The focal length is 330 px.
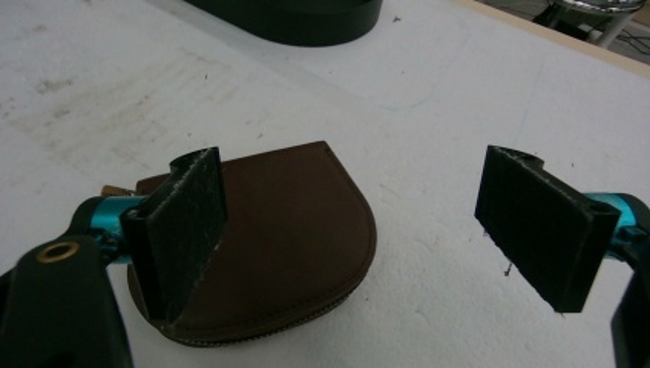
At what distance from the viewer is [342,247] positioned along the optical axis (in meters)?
0.149

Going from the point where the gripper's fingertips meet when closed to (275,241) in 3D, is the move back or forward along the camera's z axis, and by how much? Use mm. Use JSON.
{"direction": "forward", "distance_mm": 35}

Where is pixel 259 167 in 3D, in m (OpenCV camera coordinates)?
(-0.033, -0.008, 0.170)

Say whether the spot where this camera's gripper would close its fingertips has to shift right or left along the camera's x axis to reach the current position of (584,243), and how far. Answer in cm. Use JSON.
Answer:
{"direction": "right", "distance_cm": 4.7}

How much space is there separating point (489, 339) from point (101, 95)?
0.897 ft

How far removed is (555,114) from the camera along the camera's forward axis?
26.0 centimetres

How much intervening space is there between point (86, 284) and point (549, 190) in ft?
0.323

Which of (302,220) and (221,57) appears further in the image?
(221,57)

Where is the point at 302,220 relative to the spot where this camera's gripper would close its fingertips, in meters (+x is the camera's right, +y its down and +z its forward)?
(-0.019, 0.010, 0.042)

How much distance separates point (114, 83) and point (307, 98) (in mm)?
136

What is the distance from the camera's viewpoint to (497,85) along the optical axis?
0.275 m

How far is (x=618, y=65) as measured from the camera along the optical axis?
1.057 ft

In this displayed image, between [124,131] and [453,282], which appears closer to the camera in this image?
[453,282]

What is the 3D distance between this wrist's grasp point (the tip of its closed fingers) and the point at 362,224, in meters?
0.046

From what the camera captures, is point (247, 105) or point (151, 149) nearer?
point (151, 149)

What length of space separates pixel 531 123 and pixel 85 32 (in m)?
0.356

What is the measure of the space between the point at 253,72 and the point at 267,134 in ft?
0.216

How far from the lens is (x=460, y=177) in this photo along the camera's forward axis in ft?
0.697

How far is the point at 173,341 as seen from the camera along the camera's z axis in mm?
141

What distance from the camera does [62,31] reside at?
0.262m

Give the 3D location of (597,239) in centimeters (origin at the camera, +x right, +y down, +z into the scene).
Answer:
(5.8, 1.2, 7.0)

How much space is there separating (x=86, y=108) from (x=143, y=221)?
200 millimetres

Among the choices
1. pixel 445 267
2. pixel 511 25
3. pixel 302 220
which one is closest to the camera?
pixel 302 220

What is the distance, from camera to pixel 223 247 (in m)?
0.145

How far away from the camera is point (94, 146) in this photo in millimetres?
199

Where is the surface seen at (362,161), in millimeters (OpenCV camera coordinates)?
(24, -14, 212)

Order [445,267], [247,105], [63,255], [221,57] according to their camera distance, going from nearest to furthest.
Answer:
[63,255]
[445,267]
[247,105]
[221,57]
